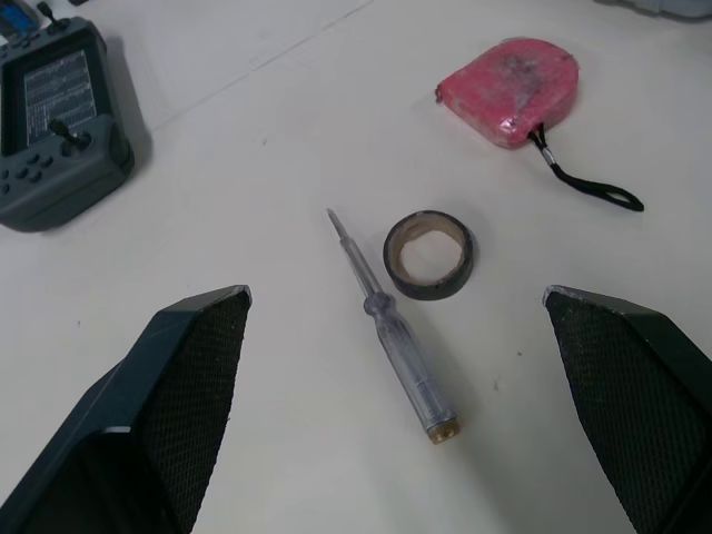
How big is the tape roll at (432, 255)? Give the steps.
Physical span ≈ 4.2 cm
Edges: (384, 255), (473, 255)
Span in the image = 473 − 384 = 89 px
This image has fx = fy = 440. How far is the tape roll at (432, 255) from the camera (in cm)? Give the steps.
Depth = focal length × physical span / span in the image = 440 × 4.2 / 89 = 20.8 cm
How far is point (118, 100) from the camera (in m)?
0.368
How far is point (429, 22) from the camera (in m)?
0.296
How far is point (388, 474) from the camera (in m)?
0.175
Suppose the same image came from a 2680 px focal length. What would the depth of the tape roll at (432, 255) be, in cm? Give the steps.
Depth = focal length × physical span / span in the image = 2680 × 4.2 / 89 = 126.5 cm
